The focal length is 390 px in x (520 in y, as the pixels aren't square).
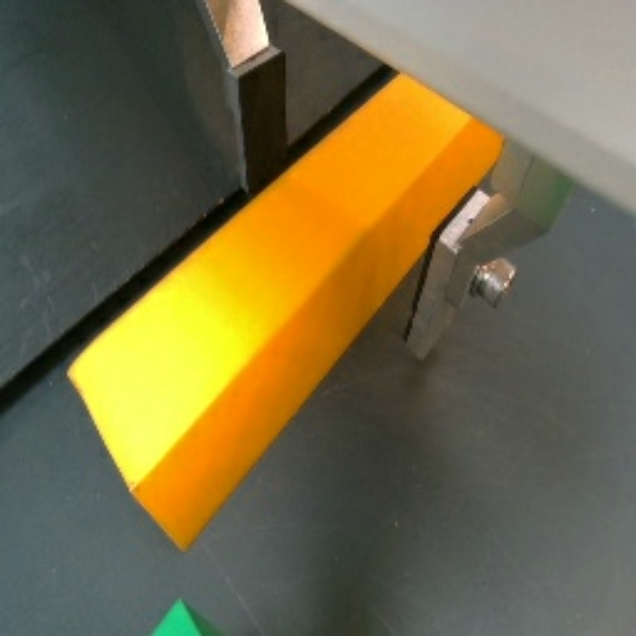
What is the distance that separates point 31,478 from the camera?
0.128 meters

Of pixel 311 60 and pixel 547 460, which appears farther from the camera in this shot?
pixel 311 60

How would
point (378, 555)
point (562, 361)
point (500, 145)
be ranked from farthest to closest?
point (500, 145) > point (562, 361) > point (378, 555)

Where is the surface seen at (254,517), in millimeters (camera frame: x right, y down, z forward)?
(-17, 45, 118)

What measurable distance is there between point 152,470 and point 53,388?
0.083m

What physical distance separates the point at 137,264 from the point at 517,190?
0.138 metres

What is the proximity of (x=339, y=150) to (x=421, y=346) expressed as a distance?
6.1 cm

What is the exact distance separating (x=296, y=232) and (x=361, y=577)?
0.078 m

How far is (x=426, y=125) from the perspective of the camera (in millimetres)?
146

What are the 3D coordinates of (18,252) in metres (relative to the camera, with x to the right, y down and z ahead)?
(-0.105, -0.019, 0.139)

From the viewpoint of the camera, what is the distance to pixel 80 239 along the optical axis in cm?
14.9

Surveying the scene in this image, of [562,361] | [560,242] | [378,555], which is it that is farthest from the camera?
[560,242]

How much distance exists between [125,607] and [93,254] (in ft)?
0.316

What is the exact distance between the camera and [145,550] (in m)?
0.115

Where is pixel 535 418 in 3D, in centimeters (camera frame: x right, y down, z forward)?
(7.4, 2.4, 12.7)

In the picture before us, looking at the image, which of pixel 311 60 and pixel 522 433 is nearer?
pixel 522 433

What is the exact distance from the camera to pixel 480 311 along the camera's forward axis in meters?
0.149

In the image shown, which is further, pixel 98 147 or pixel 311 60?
pixel 311 60

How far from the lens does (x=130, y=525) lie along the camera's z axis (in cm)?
11.9

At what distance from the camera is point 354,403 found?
13.4 cm

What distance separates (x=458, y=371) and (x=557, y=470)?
3.7 cm

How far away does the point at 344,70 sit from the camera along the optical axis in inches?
8.46

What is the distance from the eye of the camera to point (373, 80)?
0.234m
